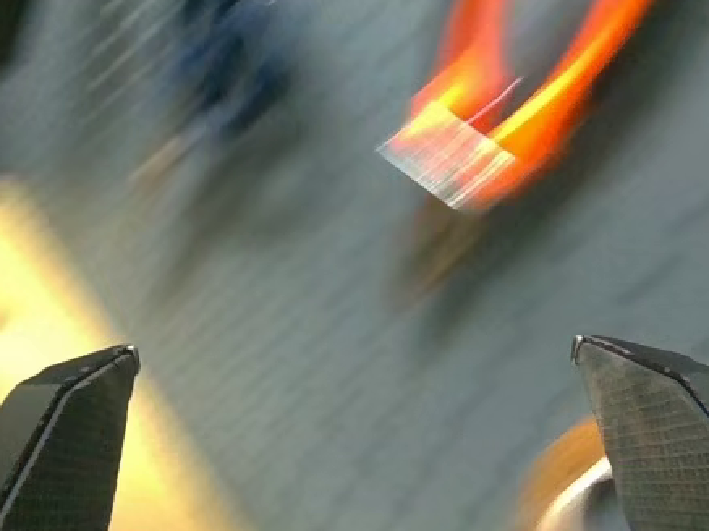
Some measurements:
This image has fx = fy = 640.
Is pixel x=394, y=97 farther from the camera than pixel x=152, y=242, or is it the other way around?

pixel x=152, y=242

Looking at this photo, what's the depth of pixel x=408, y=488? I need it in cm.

around 25.0 centimetres

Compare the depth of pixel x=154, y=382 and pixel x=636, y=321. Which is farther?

pixel x=154, y=382

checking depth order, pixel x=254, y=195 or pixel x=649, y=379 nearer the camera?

pixel x=649, y=379

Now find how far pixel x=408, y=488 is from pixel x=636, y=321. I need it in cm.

around 11.3 centimetres

